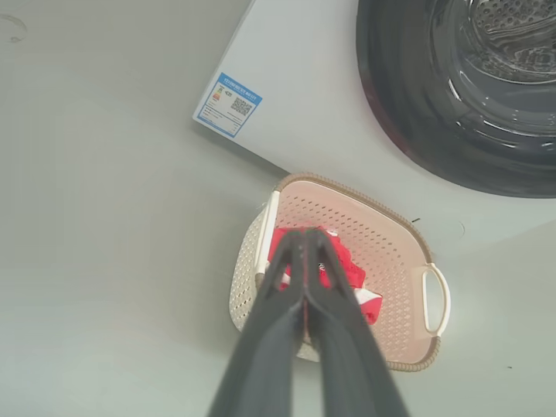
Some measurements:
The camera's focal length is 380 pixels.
Operator: How much distance separates the camera from the basket seen at (x=393, y=265), in inches? Just the number.
Robot: 24.8
Operator: what depth is the surface at (x=369, y=69) at
Give it in inches. Just the number.
Robot: 17.2
Operator: distance from camera to the surface at (x=404, y=8), in inches? Just the number.
Robot: 14.9
Operator: ok so the surface at (x=188, y=62) and the surface at (x=546, y=51), which one is further away from the camera in this shot
Robot: surface at (x=188, y=62)
Operator: Which is the more distant of the surface at (x=387, y=49) and the surface at (x=174, y=209)?
Robot: surface at (x=174, y=209)
